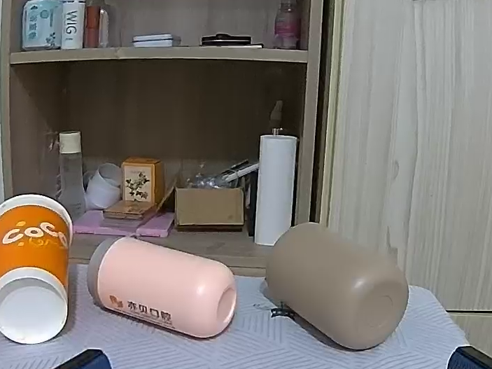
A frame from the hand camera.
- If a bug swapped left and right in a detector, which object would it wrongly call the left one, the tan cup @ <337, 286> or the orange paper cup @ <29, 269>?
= the tan cup
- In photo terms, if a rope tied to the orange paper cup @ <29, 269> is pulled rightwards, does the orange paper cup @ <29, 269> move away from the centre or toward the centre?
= toward the centre
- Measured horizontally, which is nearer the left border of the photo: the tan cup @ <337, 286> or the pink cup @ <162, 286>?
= the pink cup
